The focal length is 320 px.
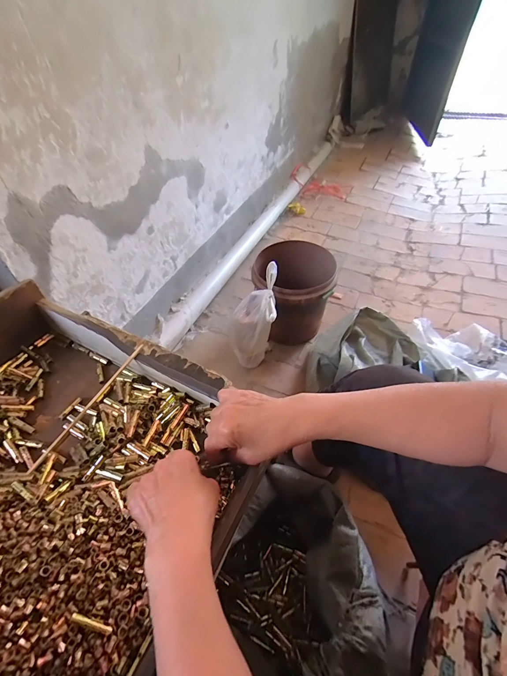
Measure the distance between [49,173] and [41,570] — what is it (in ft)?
2.048

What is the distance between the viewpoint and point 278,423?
352 millimetres

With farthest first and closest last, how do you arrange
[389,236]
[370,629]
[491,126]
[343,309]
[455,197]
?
[491,126]
[455,197]
[389,236]
[343,309]
[370,629]

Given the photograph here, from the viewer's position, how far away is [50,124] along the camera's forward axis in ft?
1.830

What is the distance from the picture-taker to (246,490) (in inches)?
14.23

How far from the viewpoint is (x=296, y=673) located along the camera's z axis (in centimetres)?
49.9

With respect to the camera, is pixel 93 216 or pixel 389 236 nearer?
pixel 93 216

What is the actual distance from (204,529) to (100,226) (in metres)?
0.687

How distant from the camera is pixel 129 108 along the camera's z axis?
2.260 feet

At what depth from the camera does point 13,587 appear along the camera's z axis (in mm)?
306

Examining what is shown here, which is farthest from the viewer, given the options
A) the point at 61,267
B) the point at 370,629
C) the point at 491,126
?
the point at 491,126

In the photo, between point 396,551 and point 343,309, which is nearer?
point 396,551

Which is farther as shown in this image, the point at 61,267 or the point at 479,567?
the point at 61,267

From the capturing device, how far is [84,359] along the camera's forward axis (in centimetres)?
54.7

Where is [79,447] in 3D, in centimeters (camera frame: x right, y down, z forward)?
(-23.8, 15.0, 43.1)

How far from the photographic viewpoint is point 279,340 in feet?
3.530

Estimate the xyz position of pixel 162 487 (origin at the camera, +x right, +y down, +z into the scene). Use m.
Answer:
(-0.093, 0.151, 0.320)

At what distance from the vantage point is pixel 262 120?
1204 millimetres

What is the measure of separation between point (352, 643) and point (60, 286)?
2.639ft

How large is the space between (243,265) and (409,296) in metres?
0.676

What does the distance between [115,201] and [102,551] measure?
70.1cm

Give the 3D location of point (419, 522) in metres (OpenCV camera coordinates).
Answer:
(0.218, 0.243, 0.415)

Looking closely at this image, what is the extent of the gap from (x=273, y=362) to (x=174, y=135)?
703 mm
